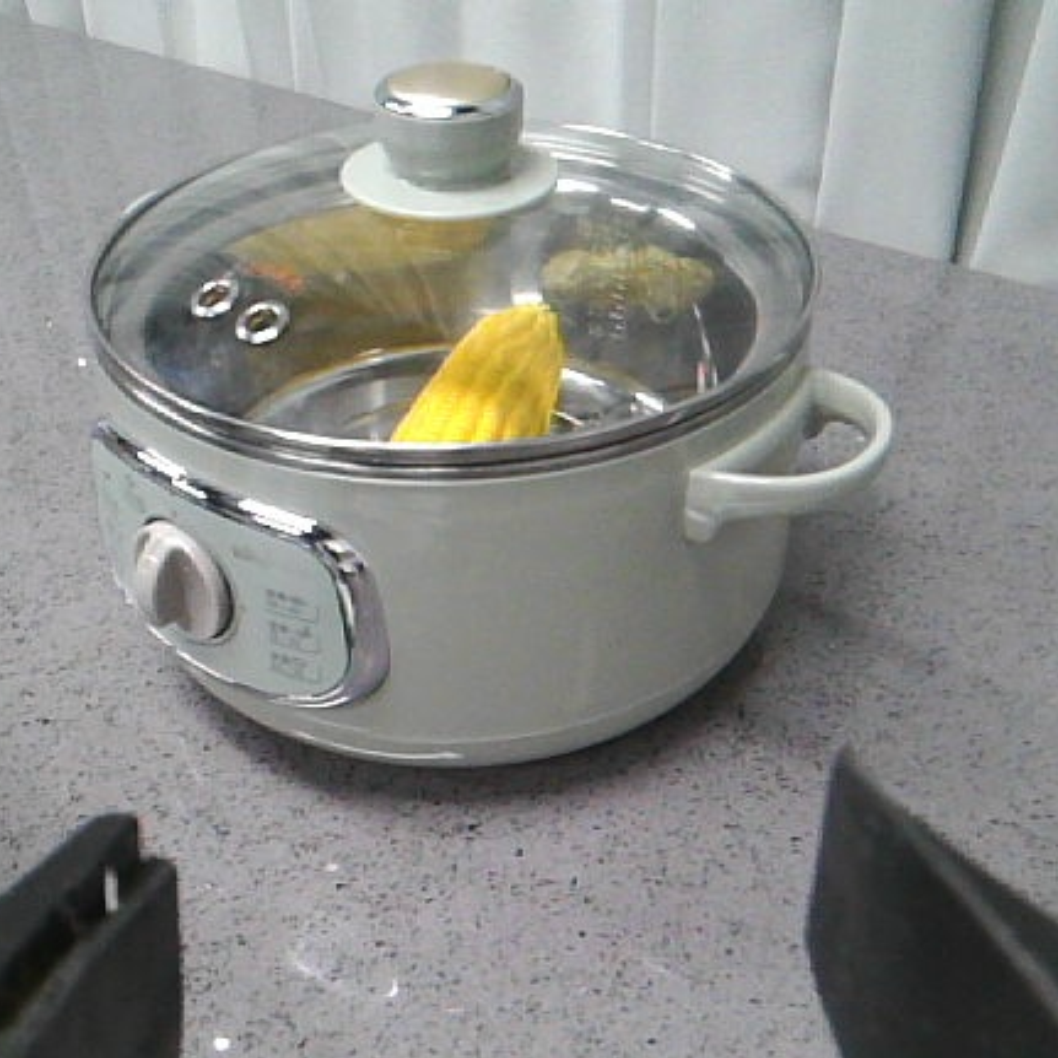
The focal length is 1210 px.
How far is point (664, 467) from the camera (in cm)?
33.3
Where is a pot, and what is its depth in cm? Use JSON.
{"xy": [452, 602], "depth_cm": 34.1}
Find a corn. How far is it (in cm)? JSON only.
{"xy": [489, 391], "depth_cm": 43.5}
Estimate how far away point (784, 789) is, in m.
0.406
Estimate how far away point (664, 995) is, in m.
0.349
